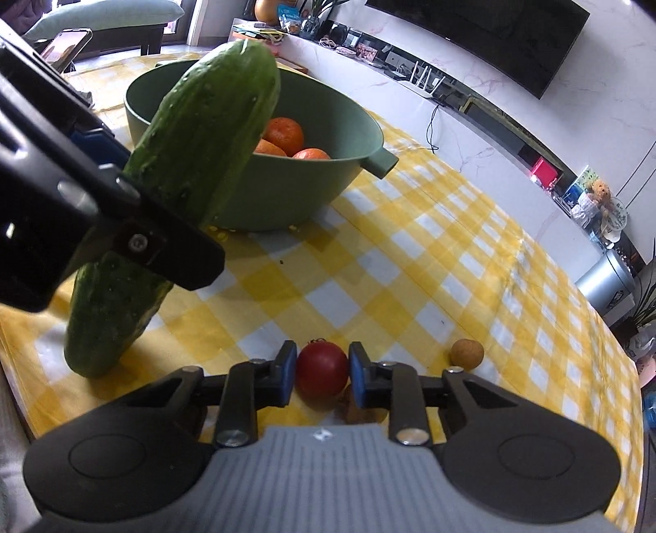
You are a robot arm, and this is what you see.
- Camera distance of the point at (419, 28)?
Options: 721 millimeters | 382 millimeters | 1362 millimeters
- 1362 millimeters
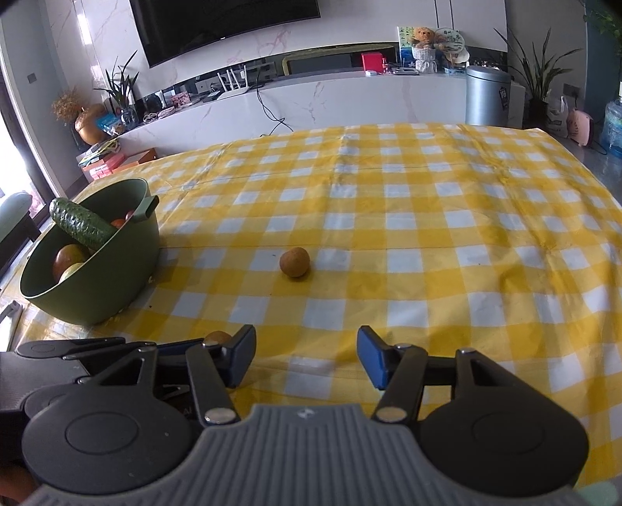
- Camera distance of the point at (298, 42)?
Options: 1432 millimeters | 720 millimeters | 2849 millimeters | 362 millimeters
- 1432 millimeters
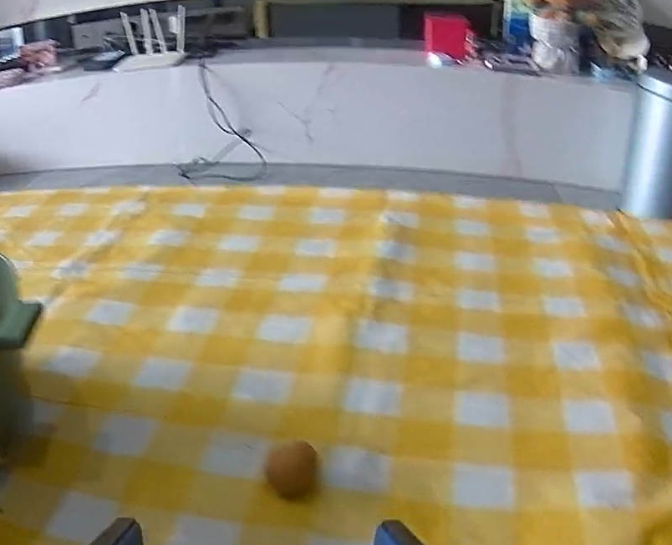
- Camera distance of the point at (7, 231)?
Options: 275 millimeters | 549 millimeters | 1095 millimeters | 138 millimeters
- 549 millimeters
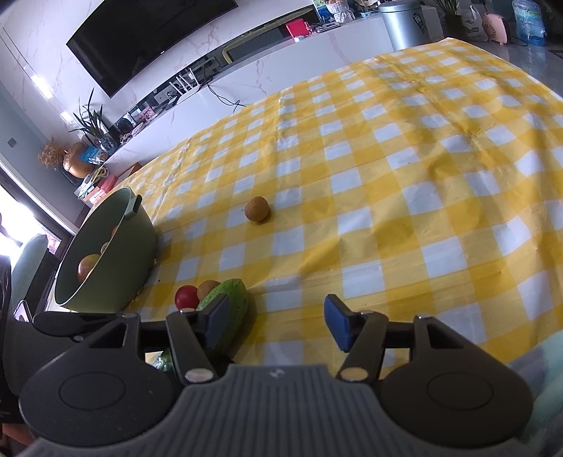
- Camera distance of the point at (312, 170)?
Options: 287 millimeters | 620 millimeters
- 287 millimeters
